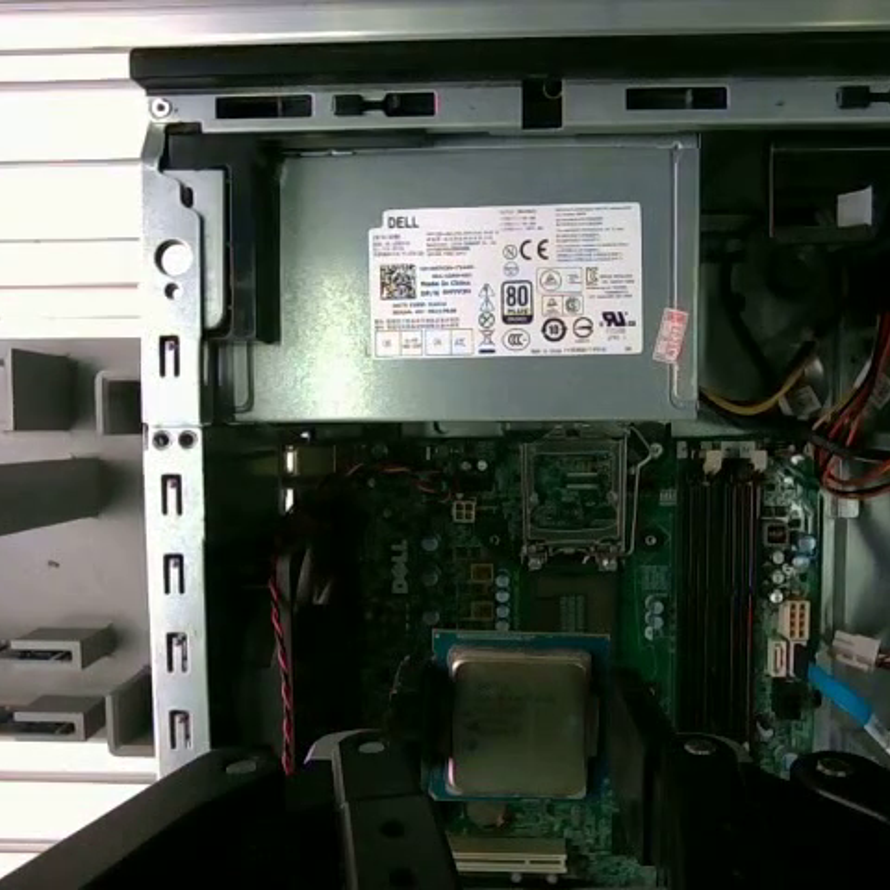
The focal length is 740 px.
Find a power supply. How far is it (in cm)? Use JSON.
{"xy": [455, 277], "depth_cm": 21.0}
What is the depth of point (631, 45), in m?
0.192
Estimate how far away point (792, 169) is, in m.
0.207
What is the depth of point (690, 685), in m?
0.353
